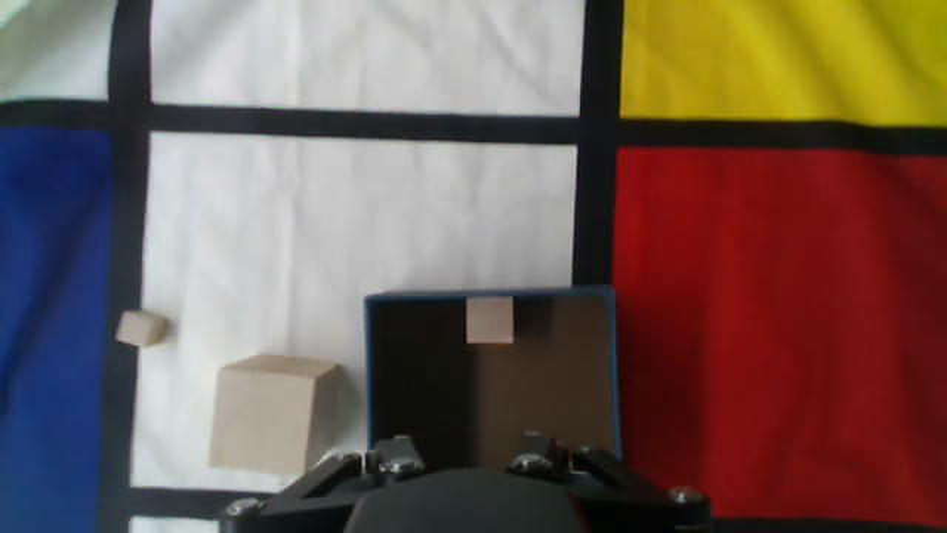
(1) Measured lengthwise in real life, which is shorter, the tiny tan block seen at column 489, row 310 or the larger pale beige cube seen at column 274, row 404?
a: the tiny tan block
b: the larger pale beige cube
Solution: a
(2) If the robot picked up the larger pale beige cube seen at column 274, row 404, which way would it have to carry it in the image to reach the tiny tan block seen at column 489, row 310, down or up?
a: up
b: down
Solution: a
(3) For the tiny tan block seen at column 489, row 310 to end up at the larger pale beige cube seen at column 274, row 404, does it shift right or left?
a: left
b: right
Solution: a
